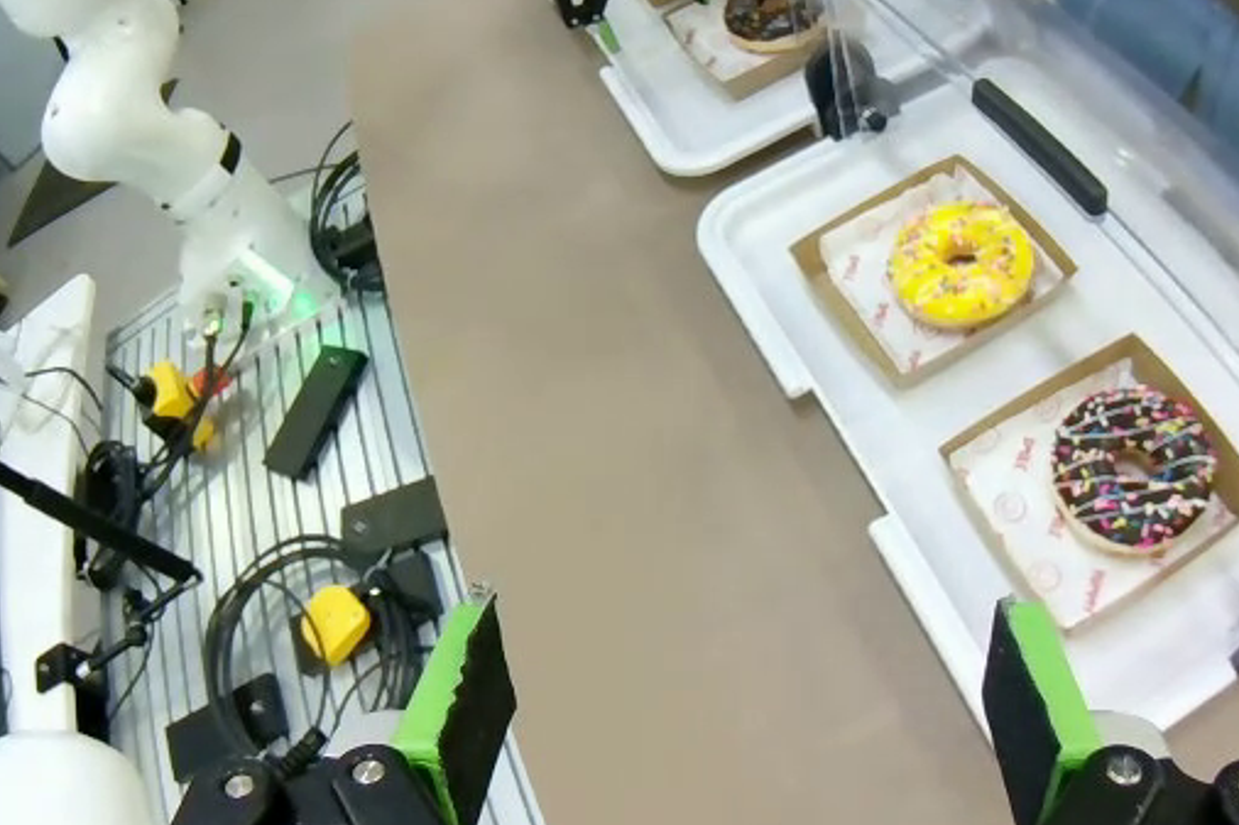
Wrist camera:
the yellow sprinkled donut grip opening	92 millimeters
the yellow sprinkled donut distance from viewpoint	541 millimeters
